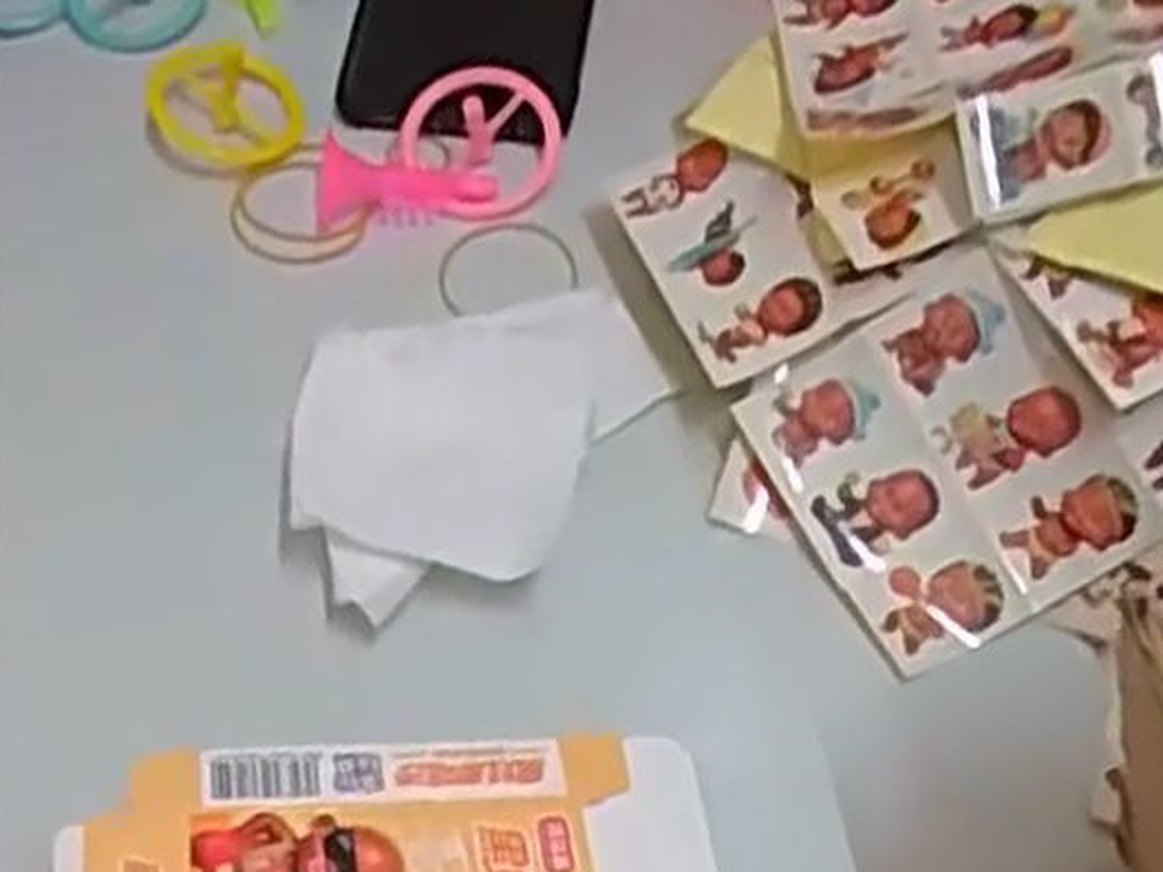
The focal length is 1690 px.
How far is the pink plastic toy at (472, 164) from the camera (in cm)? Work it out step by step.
Edges: (316, 158), (564, 139)
Physical size ~ 7.7 cm
Size in the image = sqrt((564 - 316)**2 + (158 - 139)**2) = 249 px
Depth = focal length * physical size / size in the image = 1690 * 7.7 / 249 = 52.3 cm
